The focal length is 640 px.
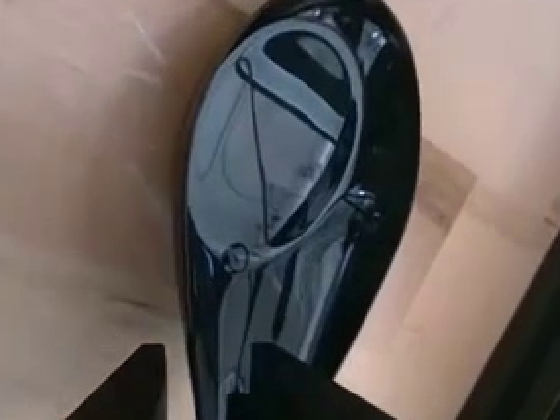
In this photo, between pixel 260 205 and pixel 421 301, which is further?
pixel 421 301

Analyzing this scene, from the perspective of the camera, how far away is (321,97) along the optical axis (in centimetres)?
11.5

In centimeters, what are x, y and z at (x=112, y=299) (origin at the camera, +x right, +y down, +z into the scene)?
(-2.9, 1.5, 10.6)

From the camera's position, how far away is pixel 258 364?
10.1cm

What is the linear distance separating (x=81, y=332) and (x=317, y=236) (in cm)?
4.6

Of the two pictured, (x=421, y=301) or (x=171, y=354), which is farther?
(x=421, y=301)

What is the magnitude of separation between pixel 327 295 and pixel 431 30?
57 mm

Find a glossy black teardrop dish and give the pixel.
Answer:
(287,163)

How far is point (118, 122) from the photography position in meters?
0.098

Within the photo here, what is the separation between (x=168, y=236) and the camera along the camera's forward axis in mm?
110

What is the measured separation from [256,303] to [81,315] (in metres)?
0.031

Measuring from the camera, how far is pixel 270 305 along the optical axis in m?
0.115

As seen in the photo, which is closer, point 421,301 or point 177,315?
point 177,315

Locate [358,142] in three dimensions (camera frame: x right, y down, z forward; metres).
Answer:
(0.013, -0.012, 0.121)

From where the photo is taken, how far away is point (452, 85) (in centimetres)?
14.5

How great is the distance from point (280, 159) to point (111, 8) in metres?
0.037

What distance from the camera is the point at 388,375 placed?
0.161 metres

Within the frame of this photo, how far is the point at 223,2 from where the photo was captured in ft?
0.344
